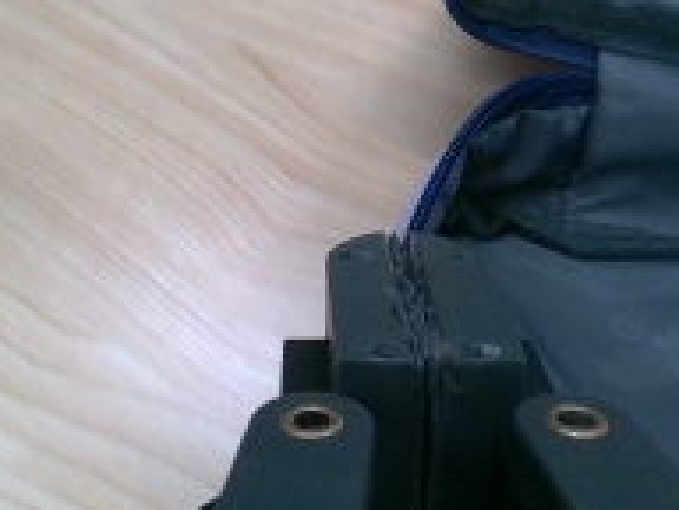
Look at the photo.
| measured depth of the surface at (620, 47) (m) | 0.18 |
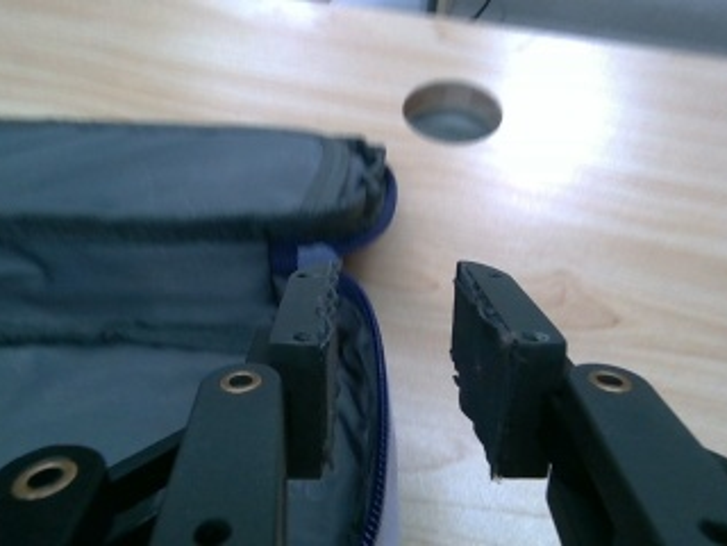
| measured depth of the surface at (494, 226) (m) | 0.21 |
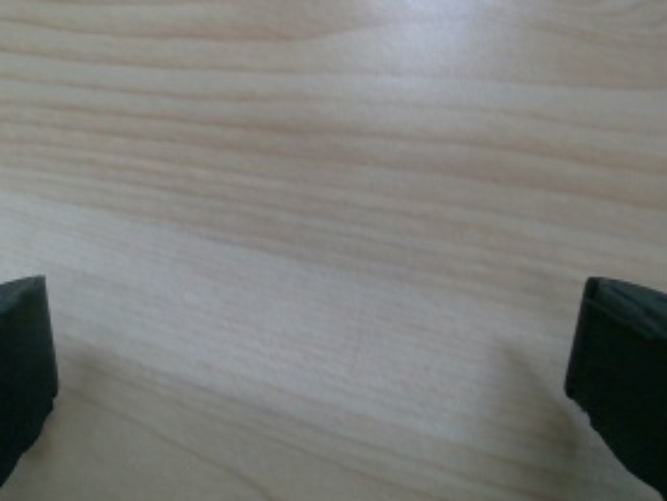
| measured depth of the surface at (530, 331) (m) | 0.11 |
